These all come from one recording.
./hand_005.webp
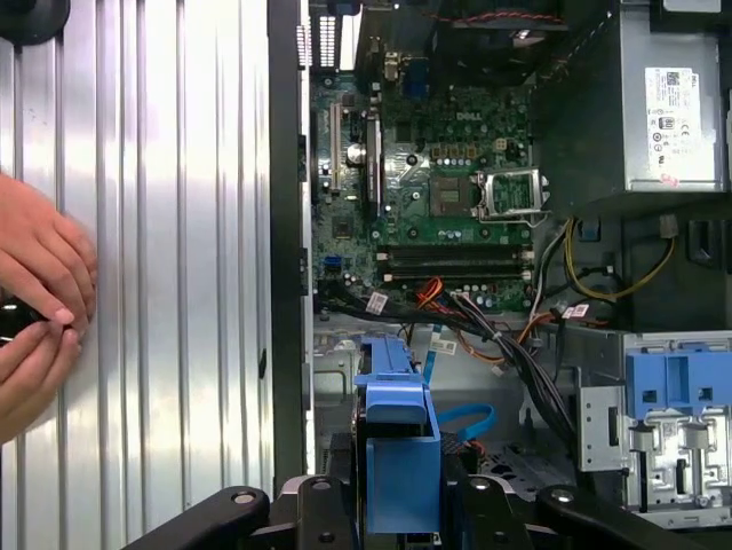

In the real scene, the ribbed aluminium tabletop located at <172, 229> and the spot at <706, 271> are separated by 0.489 meters, point to point.
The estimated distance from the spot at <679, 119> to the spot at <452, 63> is 0.182 meters.
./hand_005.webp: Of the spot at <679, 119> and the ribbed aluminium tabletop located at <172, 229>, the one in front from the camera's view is the spot at <679, 119>.
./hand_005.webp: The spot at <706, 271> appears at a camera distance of 0.374 meters.
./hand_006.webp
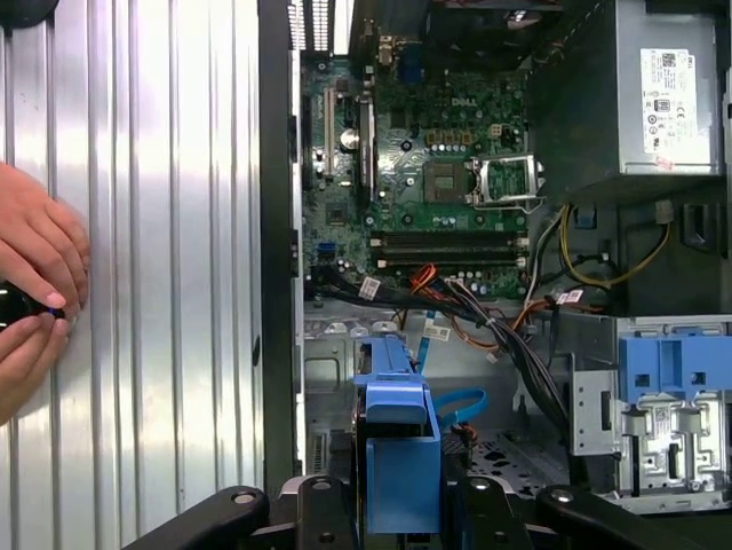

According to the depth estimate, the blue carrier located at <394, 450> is 0.126 meters from the camera.
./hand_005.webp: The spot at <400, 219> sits 0.461 meters from the camera.
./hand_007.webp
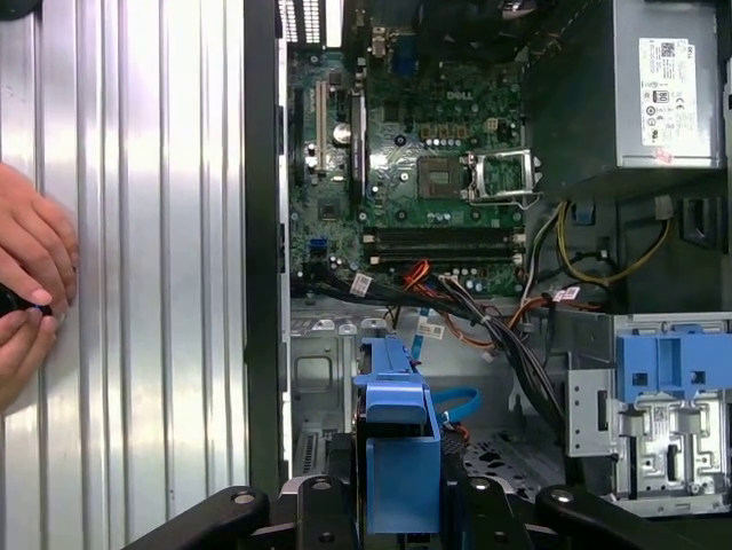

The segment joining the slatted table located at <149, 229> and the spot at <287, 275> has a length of 0.230 meters.
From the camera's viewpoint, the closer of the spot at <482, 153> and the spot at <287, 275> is the spot at <287, 275>.
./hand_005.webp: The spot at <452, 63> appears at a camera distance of 0.389 meters.
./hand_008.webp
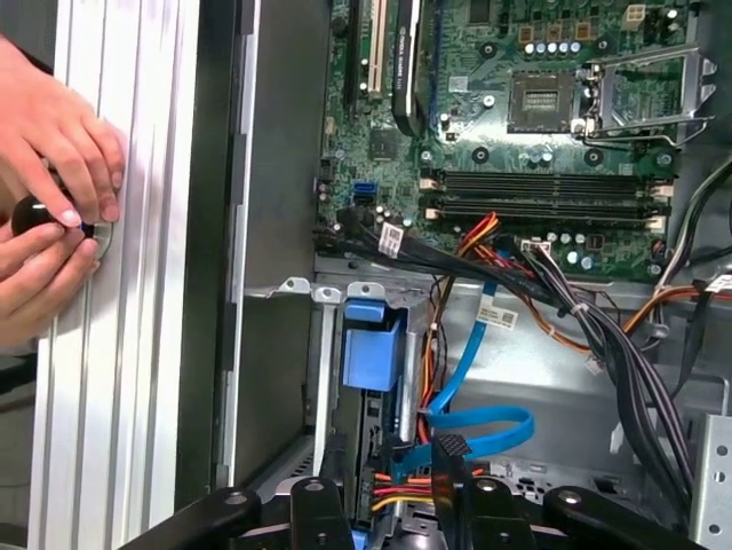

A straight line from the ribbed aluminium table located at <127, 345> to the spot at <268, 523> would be 0.373 meters long.
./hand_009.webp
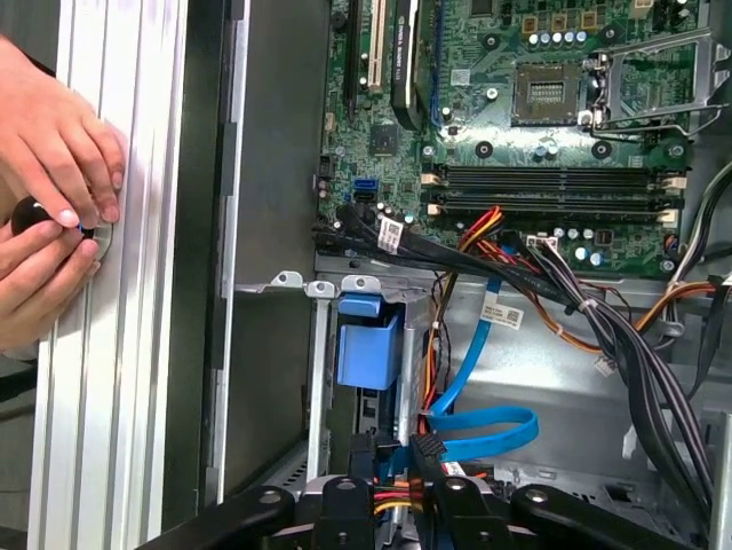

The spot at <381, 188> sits 0.334 meters from the camera.
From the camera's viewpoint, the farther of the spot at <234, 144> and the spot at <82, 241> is the spot at <82, 241>.
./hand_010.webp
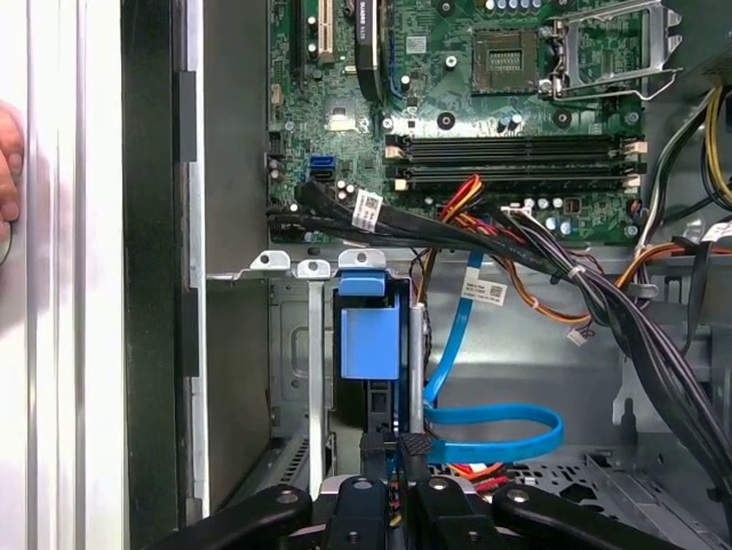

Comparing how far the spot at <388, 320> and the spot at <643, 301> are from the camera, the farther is the spot at <643, 301>.
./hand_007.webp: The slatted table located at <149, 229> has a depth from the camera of 0.449 meters.
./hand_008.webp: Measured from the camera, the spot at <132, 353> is 0.421 meters away.
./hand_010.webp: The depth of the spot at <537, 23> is 0.292 meters.
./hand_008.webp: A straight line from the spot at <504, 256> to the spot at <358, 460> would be 0.149 meters long.
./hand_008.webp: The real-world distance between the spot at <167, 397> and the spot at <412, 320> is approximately 0.294 meters.
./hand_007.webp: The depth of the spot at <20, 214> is 0.395 meters.
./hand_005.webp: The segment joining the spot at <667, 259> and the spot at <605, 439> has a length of 0.191 meters.
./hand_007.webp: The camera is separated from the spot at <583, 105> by 0.362 meters.
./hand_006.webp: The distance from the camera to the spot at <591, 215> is 0.482 meters.
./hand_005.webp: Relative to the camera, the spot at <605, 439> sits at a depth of 0.326 meters.
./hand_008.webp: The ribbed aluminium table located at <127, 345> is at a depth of 0.423 meters.
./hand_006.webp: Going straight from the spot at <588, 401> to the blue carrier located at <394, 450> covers 0.253 meters.
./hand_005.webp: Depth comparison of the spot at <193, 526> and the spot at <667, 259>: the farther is the spot at <667, 259>.
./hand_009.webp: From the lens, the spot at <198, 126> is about 0.195 meters away.
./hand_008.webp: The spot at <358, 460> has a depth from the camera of 0.212 meters.
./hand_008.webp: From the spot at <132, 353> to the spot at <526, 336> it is 0.349 meters.
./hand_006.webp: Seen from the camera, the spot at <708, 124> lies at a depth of 0.337 meters.
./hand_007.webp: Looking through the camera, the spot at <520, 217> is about 0.457 meters away.
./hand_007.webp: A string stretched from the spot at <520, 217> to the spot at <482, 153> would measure 0.075 meters.
